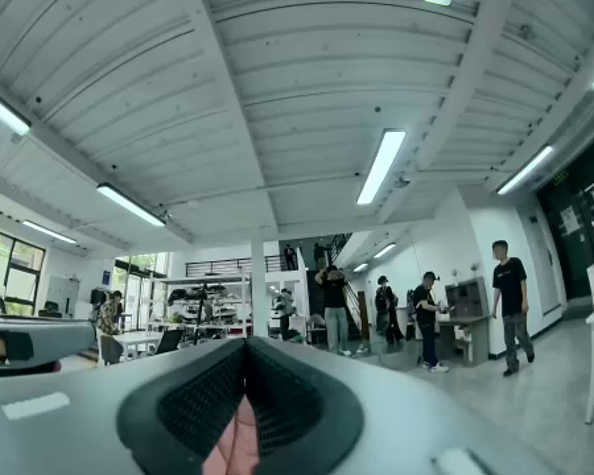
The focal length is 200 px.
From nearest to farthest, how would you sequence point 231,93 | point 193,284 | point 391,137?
point 231,93 < point 391,137 < point 193,284

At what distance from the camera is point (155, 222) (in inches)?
91.55

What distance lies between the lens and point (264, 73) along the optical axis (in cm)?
122.8

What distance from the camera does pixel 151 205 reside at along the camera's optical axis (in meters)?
2.45

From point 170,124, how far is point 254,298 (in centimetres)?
281.3

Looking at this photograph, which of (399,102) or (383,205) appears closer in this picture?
(399,102)

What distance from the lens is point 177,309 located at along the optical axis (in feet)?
9.62

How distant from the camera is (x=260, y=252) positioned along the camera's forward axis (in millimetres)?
3534

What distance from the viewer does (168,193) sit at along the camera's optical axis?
2298 mm

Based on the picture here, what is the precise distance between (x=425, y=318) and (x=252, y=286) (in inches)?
110.18

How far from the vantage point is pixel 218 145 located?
5.858 ft

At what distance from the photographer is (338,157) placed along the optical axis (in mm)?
2243

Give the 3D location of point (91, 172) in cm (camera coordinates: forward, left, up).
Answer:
(142.3, 221.2, 76.3)

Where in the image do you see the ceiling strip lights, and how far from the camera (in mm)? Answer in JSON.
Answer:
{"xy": [383, 166], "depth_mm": 1866}

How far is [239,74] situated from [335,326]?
362.9 centimetres

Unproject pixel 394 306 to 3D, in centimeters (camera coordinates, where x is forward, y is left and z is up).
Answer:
(386.0, -197.3, -135.1)

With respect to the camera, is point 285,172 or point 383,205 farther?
point 383,205

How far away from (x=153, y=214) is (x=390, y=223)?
3848 mm
